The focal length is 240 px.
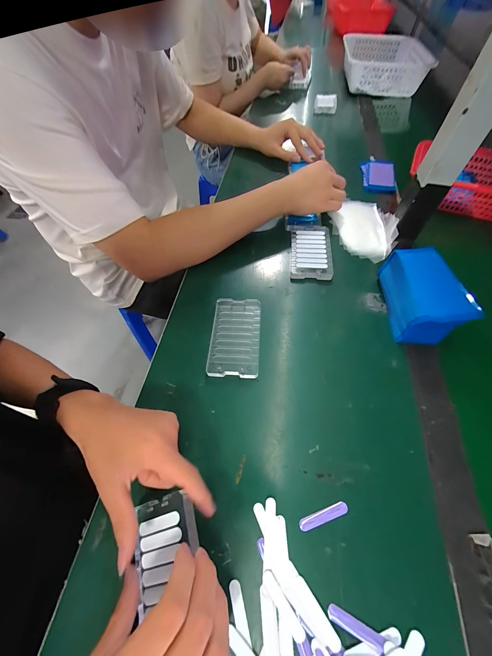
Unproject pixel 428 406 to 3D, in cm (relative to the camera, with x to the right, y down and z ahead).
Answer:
(22.0, 9.4, 29.3)

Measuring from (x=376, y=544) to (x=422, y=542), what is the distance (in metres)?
0.04

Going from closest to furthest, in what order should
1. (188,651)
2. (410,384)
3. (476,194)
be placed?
1. (188,651)
2. (410,384)
3. (476,194)

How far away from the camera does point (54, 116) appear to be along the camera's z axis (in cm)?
30.1

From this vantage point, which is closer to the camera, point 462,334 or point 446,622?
point 446,622

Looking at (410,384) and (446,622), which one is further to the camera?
(410,384)

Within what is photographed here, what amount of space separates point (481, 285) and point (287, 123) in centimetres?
55.1

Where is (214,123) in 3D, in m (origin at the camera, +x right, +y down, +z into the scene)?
(-0.079, -0.518, 0.618)

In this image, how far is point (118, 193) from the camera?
366 mm

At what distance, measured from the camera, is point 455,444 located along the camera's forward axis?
10.73 inches

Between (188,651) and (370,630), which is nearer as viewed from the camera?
(188,651)

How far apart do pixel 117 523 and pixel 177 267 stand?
356 millimetres

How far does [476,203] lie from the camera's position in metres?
0.46

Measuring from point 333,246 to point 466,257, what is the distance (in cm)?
30.4

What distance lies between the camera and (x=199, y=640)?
0.505 ft

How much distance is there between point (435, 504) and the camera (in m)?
0.25

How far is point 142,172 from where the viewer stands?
2.021ft

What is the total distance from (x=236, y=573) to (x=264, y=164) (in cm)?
74.2

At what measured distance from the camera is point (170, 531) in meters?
0.22

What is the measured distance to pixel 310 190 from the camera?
0.42 m

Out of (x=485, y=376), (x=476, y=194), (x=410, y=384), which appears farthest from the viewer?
(x=485, y=376)

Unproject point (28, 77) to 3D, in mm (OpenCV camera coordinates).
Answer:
(-247, -284, 278)

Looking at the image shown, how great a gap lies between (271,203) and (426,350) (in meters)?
0.33
